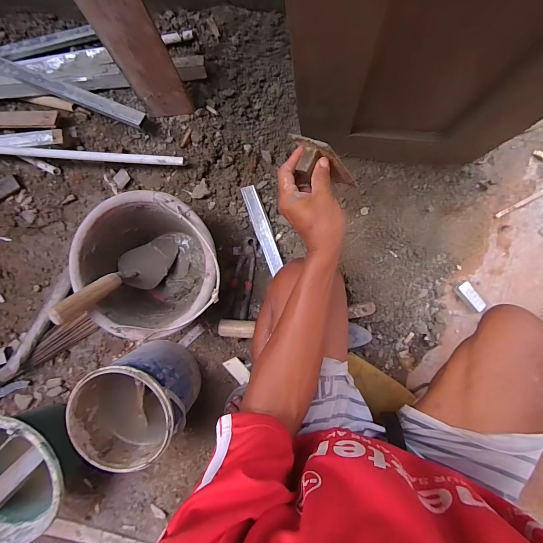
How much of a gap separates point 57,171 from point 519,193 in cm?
100.8

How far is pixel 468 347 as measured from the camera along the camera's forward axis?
1.621ft

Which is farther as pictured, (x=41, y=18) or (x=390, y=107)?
(x=41, y=18)

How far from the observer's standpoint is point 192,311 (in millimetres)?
535

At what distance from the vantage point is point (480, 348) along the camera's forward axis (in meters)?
0.478

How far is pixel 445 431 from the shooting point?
472 mm

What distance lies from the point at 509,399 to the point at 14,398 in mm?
1003

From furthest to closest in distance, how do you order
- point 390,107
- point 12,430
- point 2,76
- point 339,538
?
point 2,76, point 12,430, point 390,107, point 339,538

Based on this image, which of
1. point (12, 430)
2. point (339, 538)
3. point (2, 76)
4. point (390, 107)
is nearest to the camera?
point (339, 538)

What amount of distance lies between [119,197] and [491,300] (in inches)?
30.42

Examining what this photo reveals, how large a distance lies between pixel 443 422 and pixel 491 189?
503 mm

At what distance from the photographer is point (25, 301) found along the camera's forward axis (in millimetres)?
754

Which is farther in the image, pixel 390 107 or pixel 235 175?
pixel 235 175

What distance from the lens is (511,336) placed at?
0.460m

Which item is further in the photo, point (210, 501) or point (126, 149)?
point (126, 149)

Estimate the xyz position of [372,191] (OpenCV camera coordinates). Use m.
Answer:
(0.222, -0.176, 0.707)

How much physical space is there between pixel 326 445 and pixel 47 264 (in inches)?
28.69

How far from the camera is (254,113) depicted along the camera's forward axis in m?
0.687

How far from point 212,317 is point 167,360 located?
0.423 feet

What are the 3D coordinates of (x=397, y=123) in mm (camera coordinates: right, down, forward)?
(214, -252, 548)

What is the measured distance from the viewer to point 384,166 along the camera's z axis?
0.701 meters

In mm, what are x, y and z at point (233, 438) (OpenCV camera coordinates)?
(-40, 174, 335)

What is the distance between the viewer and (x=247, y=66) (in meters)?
0.661
